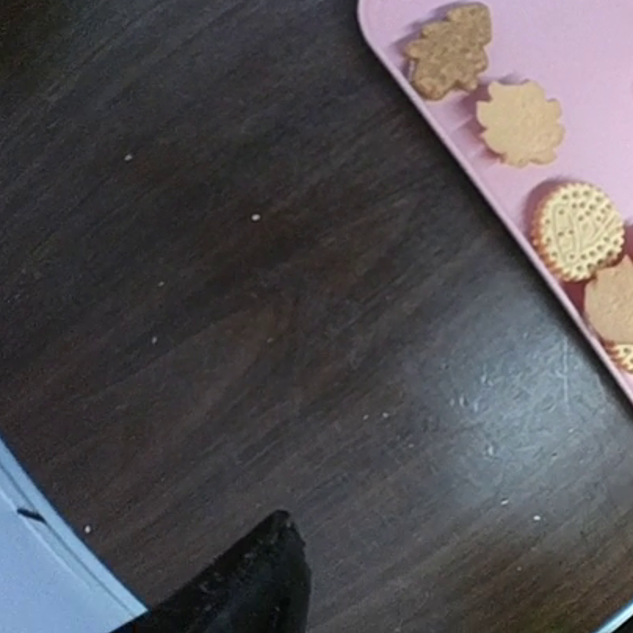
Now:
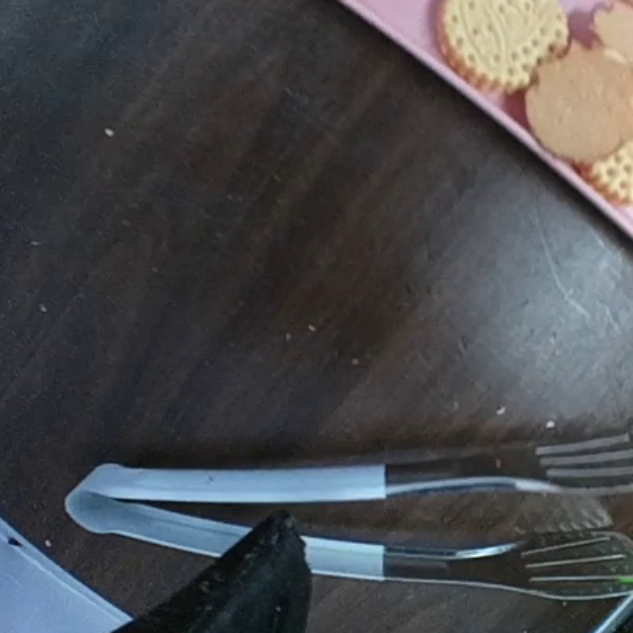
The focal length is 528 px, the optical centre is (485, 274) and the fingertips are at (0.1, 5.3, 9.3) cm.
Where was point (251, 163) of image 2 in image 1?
[370, 281]
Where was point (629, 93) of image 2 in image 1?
out of view
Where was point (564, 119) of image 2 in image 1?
[611, 312]
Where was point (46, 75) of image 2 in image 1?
[204, 144]
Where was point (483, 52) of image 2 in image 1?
[563, 251]
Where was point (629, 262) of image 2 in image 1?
[620, 413]
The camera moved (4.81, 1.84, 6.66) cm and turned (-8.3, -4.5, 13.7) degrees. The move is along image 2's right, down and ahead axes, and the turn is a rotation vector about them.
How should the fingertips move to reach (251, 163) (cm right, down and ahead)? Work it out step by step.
Match in image 1: (370, 281)
Lens distortion: too large to triangulate
Depth by eye ≈ 17.4 cm
Right of the camera ≈ -8.4 cm
Down from the camera ≈ -4.0 cm
Offset = (right, down, depth) - fingertips = (-8.4, -4.0, 17.4) - (0.1, 5.3, 9.3) = (-8.5, -9.3, 8.1) cm
If I closed now, would that point be between the fingertips? no
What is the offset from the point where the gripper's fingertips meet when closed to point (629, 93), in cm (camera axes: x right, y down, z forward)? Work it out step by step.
Match in image 1: out of view, so can't triangulate
Depth by eye ≈ 16.5 cm
Right of the camera ≈ 4.8 cm
Down from the camera ≈ -6.1 cm
Offset = (right, down, depth) - fingertips = (4.8, -6.1, 16.5) - (0.1, 5.3, 9.3) = (4.7, -11.4, 7.2) cm
If I closed now, would that point be between the fingertips? no
